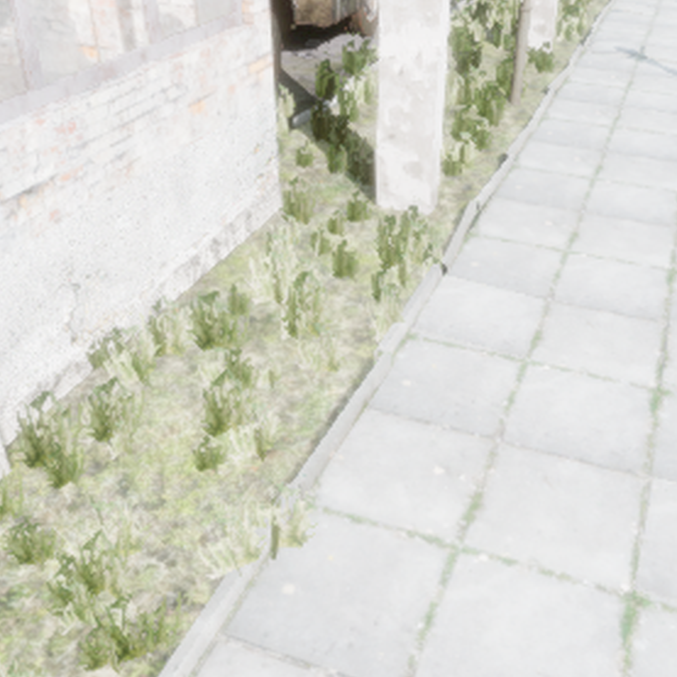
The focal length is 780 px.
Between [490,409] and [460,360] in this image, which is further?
[460,360]

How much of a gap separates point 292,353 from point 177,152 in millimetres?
1866

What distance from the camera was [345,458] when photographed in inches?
203

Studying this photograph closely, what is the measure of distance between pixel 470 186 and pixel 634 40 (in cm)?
834

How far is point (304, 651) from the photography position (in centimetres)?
397

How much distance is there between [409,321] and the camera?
639 cm

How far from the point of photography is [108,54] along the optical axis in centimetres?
789

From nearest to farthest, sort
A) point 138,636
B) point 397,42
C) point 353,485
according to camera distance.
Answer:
point 138,636 → point 353,485 → point 397,42

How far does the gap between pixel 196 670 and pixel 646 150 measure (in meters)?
8.60

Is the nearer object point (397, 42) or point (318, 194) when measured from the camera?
point (397, 42)

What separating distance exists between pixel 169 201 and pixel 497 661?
4.32 m

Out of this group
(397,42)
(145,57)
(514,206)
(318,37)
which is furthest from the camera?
(318,37)

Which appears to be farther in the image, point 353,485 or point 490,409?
point 490,409

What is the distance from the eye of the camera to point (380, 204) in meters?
8.40

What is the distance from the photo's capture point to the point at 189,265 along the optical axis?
6935 mm

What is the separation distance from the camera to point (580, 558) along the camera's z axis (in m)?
4.39

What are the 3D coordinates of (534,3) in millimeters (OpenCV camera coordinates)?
(3406, -5734, 13188)

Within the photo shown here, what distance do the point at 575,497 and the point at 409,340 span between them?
199 centimetres

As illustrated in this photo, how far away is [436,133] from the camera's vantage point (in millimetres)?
7812

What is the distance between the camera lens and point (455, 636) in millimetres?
4003

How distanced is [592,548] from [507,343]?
6.92 ft

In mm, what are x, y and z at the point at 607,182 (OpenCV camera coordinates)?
(3203, -1843, 8979)

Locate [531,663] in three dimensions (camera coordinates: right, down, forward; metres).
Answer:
(0.99, 1.64, 3.86)
